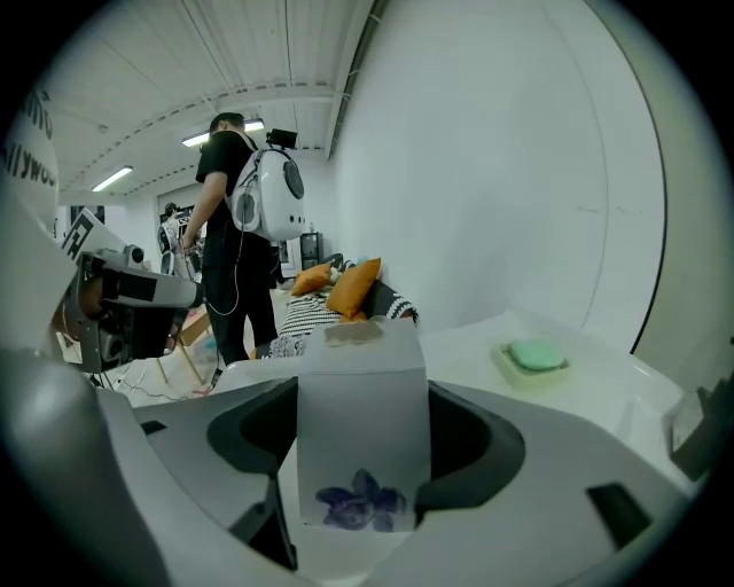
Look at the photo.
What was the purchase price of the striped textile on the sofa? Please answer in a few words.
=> The photo cannot tell that.
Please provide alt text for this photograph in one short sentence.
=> A robotic gripper holds a box in a white room while a person stands in the background.
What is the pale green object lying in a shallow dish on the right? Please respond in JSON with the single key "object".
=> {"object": "bar of soap"}
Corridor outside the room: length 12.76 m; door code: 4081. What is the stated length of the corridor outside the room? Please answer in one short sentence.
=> The corridor is stated to be 12.76 m long.
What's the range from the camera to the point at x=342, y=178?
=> Around 212.0 centimeters
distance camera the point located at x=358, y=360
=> Around 9.8 centimeters
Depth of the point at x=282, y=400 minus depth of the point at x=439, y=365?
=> Around -12.6 centimeters
